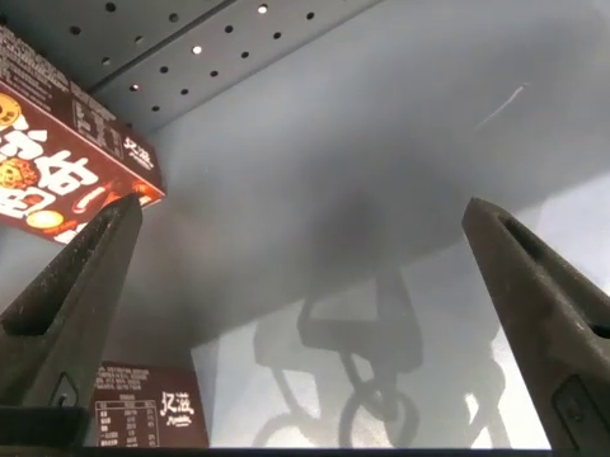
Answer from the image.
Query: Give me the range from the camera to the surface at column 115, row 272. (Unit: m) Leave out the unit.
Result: 0.104
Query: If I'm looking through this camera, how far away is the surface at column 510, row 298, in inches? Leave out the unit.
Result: 4.2
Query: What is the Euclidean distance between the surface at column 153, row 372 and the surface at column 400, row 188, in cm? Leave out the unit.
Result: 15.9
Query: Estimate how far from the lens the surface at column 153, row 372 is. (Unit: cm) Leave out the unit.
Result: 19.4
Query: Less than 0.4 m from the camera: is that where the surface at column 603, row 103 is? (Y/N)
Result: Y.
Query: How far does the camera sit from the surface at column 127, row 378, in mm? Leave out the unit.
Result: 175
